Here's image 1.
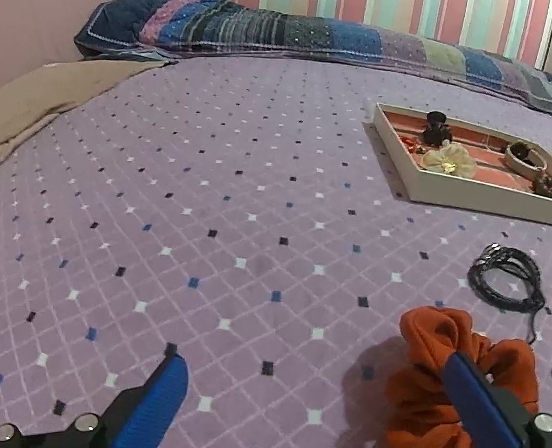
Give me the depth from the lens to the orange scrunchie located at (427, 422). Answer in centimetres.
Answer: 11.2 centimetres
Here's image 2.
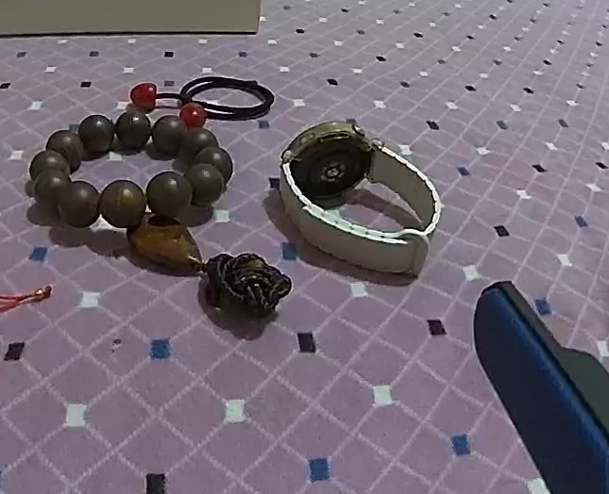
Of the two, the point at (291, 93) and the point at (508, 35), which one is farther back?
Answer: the point at (508, 35)
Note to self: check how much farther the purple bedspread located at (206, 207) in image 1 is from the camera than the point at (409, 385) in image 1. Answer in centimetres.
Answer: 15.6 centimetres
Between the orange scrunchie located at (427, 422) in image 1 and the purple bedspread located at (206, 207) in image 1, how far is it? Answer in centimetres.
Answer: 22.6 centimetres
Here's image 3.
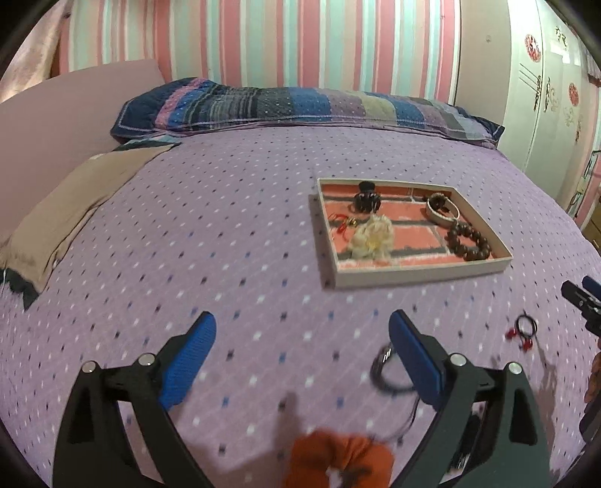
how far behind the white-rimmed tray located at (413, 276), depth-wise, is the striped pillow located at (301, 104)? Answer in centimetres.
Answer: 61.5 centimetres
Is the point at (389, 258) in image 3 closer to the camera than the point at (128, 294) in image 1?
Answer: no
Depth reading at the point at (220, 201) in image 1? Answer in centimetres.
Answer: 28.3 centimetres
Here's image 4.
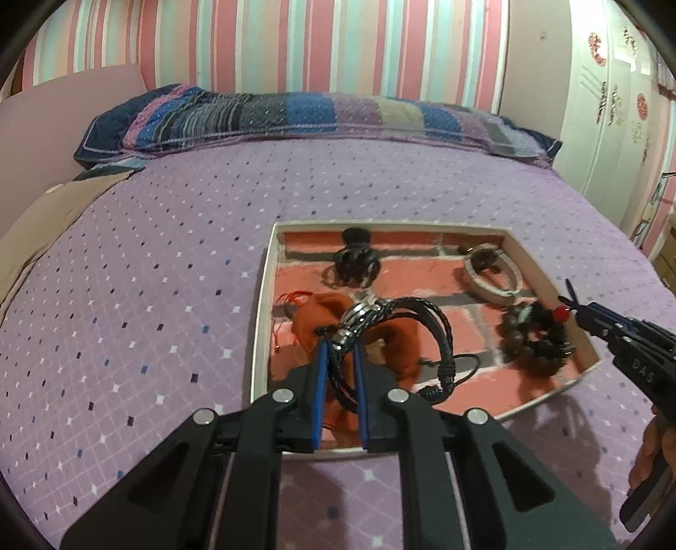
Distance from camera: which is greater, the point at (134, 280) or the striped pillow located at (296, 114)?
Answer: the striped pillow located at (296, 114)
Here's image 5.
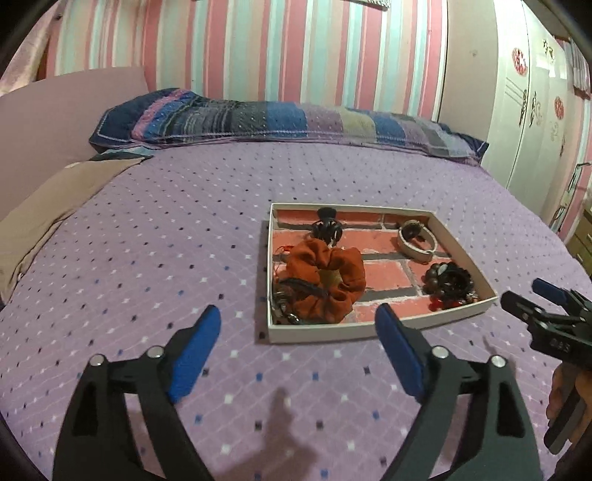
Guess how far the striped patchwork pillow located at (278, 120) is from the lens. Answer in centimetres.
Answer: 87.5 centimetres
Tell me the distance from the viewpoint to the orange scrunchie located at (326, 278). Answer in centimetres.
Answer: 24.6 centimetres
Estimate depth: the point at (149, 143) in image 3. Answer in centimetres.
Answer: 75.8 centimetres
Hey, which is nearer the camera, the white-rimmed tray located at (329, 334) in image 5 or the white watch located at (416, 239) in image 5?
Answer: the white-rimmed tray
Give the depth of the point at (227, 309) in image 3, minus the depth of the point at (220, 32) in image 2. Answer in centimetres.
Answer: -16.9 centimetres
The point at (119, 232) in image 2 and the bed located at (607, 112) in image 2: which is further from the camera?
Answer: the bed located at (607, 112) in image 2
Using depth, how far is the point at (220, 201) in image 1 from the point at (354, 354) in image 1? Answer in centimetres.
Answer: 17.2 centimetres
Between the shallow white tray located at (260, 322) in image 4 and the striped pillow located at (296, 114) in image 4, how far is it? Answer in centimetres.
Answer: 80.0 centimetres
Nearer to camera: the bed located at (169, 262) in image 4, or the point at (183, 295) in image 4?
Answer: the point at (183, 295) in image 4
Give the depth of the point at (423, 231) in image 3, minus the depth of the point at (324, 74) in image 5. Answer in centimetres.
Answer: -86.2 centimetres
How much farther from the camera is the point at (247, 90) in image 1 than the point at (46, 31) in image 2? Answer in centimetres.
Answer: 22.9 centimetres
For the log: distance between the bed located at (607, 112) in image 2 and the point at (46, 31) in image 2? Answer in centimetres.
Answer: 43.4 centimetres
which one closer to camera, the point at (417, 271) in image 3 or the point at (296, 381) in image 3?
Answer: the point at (296, 381) in image 3
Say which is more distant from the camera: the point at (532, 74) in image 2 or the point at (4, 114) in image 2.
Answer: the point at (532, 74) in image 2
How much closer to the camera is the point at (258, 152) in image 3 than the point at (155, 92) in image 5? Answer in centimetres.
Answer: 36.8 centimetres
